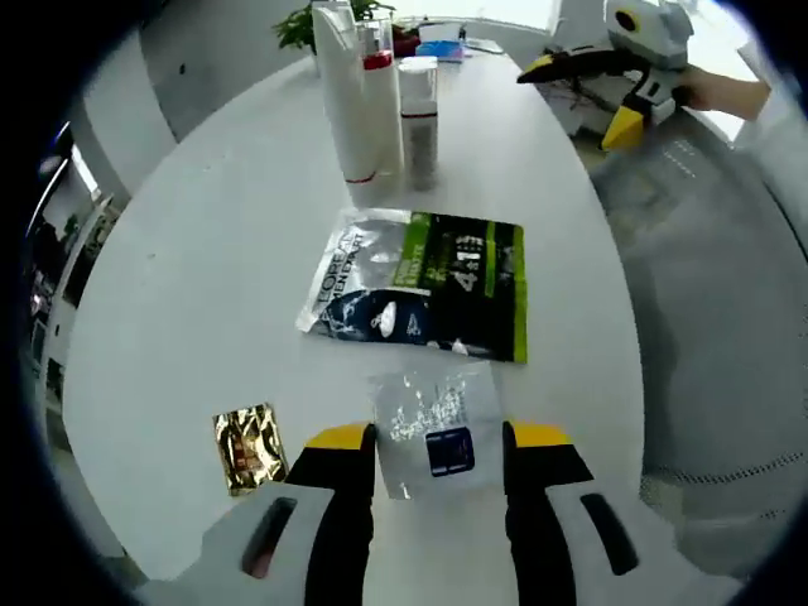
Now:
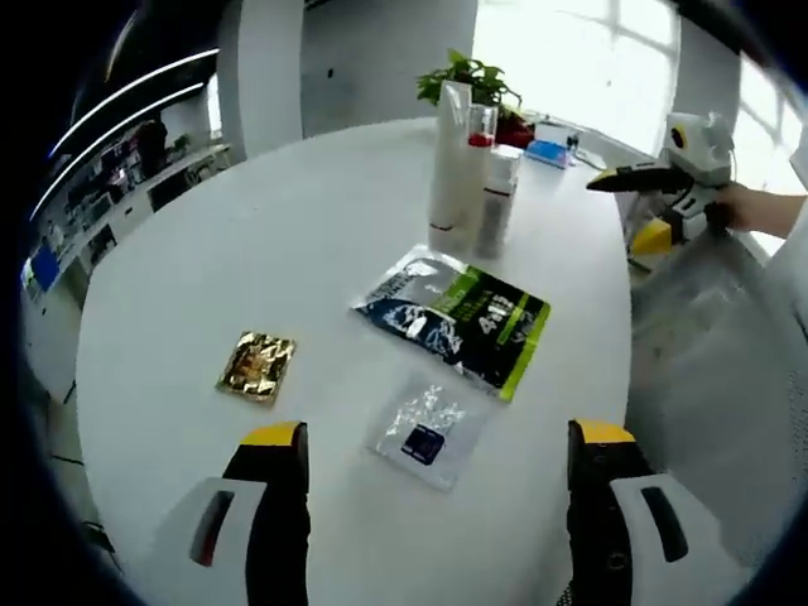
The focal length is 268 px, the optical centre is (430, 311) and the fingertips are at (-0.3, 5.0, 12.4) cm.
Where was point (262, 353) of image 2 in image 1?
[245, 434]
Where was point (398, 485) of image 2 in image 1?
[444, 508]
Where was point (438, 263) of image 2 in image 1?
[375, 222]
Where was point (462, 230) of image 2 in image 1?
[387, 170]
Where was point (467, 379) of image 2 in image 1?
[473, 356]
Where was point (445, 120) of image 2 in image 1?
[328, 51]
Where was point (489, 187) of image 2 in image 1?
[407, 112]
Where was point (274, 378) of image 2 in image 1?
[275, 455]
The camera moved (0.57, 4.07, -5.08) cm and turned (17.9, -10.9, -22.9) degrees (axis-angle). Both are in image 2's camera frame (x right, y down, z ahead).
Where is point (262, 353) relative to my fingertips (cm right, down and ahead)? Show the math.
Match in image 1: (245, 434)
Lens distortion: large, but it has little effect on this depth
With the camera's turn undone = (245, 434) rotated by (-17.9, 10.9, 22.9) degrees = (241, 446)
Disparity in y = 446 − 353 = 93 px
Pixels from centre = 446 − 311 = 135 px
Depth = (focal length × move down − pixels from centre × move ahead) / disparity = (268 × 4.07 − 135 × (-5.08)) / 93 = (1090.76 − (-685.8)) / 93 = 1776.56 / 93 = 19.1 cm
Right of the camera ≈ -14.1 cm
Down from the camera ≈ 3.5 cm
Offset = (right, down, depth) − fingertips = (-14.1, 3.5, 19.1) − (-0.3, 5.0, 12.4) = (-13.8, -1.5, 6.7) cm
Between the fingers? no
